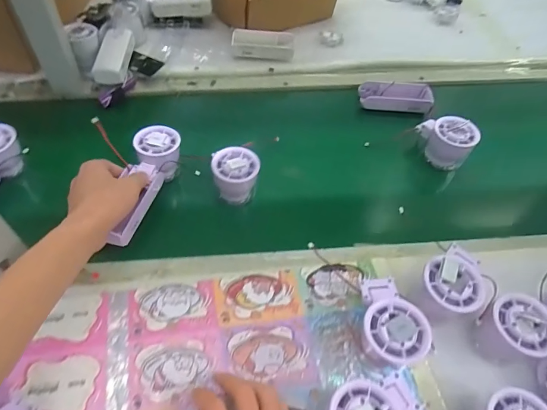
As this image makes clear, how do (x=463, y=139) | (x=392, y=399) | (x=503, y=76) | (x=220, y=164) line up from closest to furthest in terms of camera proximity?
(x=392, y=399) < (x=220, y=164) < (x=463, y=139) < (x=503, y=76)

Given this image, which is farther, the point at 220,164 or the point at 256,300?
the point at 220,164

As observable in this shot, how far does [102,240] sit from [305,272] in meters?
0.220

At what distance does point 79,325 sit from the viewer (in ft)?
1.241

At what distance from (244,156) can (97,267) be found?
0.217m

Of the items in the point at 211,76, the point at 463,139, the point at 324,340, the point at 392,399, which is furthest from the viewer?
the point at 211,76

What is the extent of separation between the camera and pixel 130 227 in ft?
1.392

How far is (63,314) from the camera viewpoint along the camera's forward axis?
0.380m

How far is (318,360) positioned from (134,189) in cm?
25.7

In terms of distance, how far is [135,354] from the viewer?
1.223 ft

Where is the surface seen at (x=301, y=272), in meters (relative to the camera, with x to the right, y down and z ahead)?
(0.030, 0.076, 0.442)

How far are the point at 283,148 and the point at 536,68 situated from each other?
497 millimetres

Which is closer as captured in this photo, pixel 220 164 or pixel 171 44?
pixel 220 164

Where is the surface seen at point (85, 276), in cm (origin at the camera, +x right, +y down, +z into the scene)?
(-20.7, 7.9, 41.2)

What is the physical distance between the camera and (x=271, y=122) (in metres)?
0.603

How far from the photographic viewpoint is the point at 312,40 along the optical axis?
27.31 inches

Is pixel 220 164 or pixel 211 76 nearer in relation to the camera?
pixel 220 164

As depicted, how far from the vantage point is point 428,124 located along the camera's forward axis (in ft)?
1.902

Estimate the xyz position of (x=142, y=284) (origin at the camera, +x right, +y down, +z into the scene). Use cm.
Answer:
(-14.2, 8.6, 41.3)

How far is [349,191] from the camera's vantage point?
597 mm

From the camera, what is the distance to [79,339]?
1.222 feet

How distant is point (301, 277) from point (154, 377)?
182 mm

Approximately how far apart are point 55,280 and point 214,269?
17.5 centimetres
